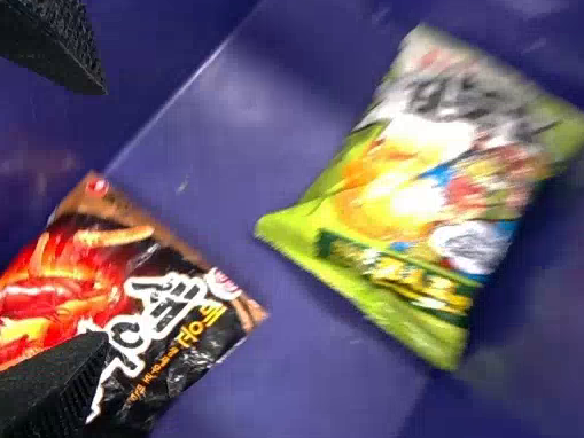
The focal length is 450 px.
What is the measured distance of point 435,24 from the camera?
1.342 feet

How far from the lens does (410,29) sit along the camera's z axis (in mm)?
428

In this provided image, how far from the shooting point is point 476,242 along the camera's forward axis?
32.5 centimetres

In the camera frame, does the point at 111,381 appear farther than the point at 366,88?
No

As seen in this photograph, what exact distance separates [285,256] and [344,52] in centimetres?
20.6

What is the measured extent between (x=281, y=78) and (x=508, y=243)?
9.52 inches

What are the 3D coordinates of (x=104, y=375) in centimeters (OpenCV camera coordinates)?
(-11.7, 9.8, 28.2)

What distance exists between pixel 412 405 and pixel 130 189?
27.9cm

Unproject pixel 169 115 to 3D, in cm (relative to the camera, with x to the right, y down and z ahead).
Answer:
(-10.7, -9.1, 39.3)

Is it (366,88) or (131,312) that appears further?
(366,88)

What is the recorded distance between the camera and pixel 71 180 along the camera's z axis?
337 millimetres

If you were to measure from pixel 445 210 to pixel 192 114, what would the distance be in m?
0.227

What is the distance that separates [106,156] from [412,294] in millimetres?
259

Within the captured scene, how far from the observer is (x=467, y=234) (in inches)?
12.85

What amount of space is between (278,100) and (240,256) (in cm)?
14.8

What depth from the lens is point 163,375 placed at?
297 millimetres

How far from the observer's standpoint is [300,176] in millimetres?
391

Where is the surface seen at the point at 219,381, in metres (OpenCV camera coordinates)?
(-0.054, 0.120, 0.335)

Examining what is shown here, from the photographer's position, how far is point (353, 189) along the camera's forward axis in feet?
1.127

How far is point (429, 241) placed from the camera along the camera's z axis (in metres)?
0.325
